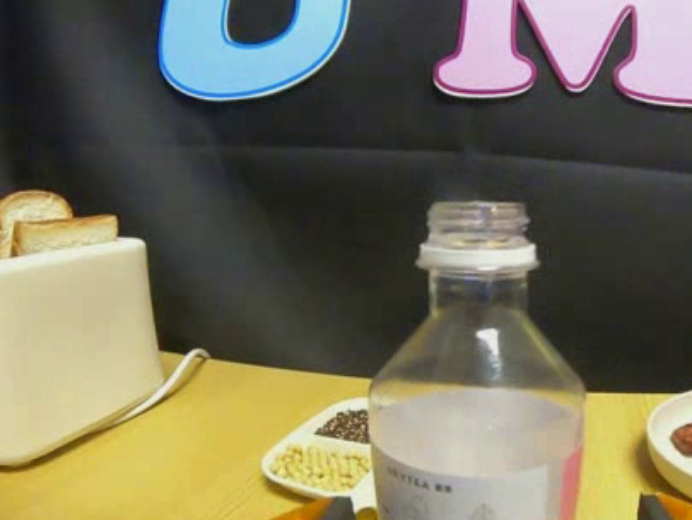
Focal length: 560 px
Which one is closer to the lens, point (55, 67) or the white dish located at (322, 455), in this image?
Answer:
The white dish located at (322, 455).
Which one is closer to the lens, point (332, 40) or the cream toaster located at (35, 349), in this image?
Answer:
The cream toaster located at (35, 349).
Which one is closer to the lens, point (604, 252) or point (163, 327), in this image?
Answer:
Point (604, 252).
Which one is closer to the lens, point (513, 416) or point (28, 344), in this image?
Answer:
Point (513, 416).
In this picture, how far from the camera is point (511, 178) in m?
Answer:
0.572 m.
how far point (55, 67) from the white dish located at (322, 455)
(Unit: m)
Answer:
0.813 m.
